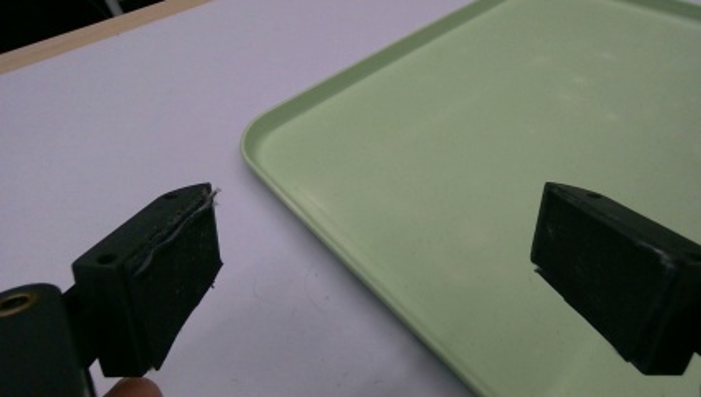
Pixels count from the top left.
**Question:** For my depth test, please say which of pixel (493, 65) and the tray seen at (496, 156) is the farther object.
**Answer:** That would be pixel (493, 65).

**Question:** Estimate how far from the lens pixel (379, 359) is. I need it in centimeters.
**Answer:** Maybe 15.5 centimeters.

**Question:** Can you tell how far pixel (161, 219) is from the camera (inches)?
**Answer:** Roughly 3.0 inches.

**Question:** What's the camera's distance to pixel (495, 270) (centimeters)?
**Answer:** Depth: 17.5 centimeters.

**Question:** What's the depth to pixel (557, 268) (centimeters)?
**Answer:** 9.2 centimeters from the camera.

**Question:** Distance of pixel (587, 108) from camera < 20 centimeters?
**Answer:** Nope.

